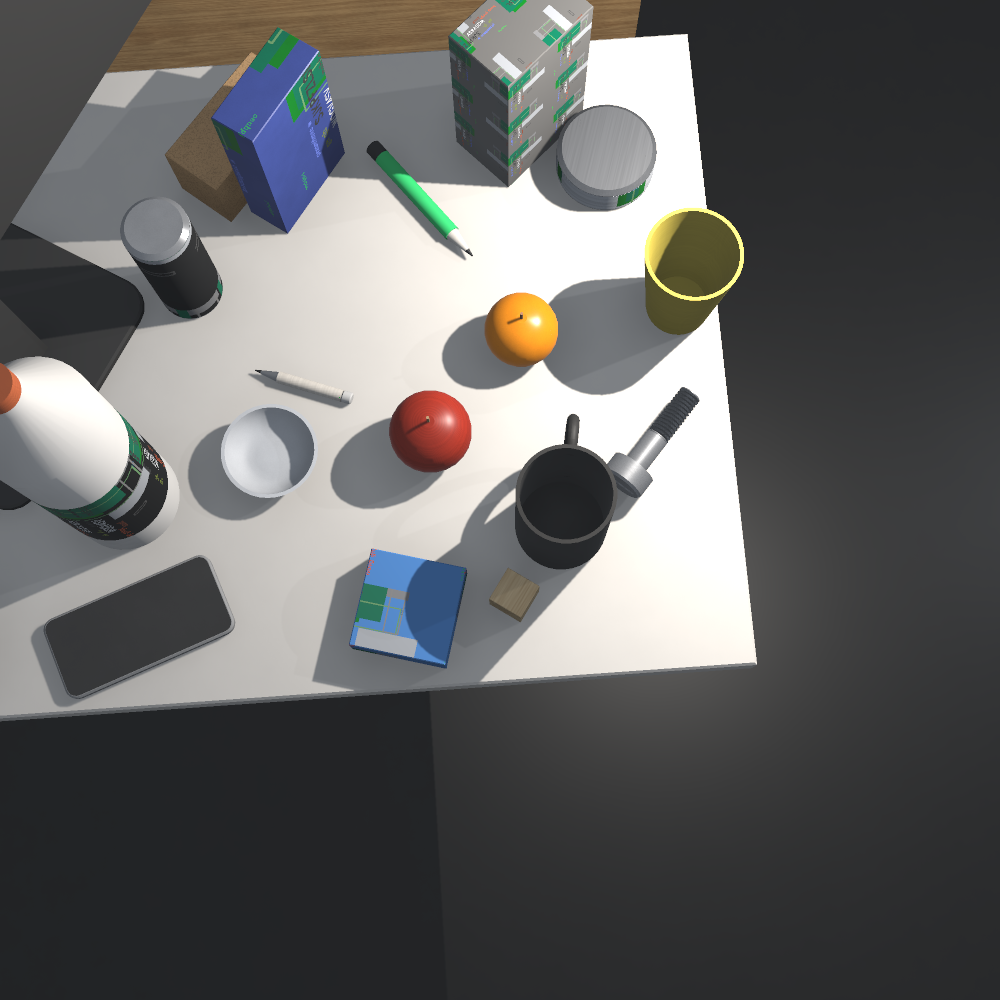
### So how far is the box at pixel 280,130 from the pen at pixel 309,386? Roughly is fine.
approximately 21 cm

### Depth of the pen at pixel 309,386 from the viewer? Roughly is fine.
approximately 115 cm

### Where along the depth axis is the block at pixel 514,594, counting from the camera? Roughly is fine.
approximately 109 cm

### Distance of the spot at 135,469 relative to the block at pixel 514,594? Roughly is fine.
approximately 31 cm

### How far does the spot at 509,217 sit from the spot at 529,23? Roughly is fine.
approximately 19 cm

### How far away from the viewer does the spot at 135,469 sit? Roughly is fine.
approximately 101 cm

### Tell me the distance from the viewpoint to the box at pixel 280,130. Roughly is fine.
approximately 106 cm

